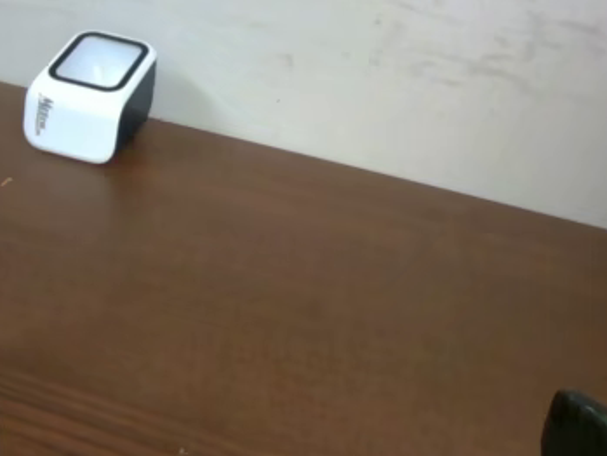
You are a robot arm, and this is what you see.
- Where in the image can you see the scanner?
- (91, 96)
